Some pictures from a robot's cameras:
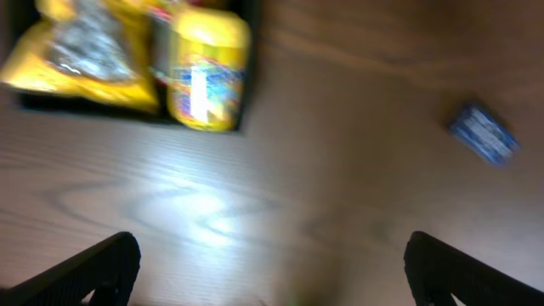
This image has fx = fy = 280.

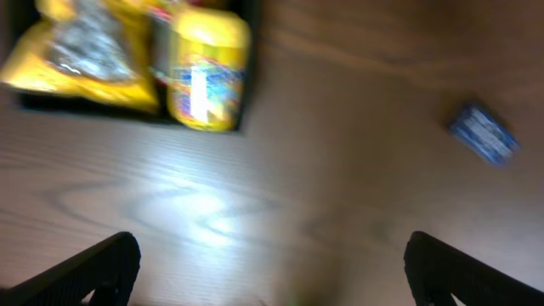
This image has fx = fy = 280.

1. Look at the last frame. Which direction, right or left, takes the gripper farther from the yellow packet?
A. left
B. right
B
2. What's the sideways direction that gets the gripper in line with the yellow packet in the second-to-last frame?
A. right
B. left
B
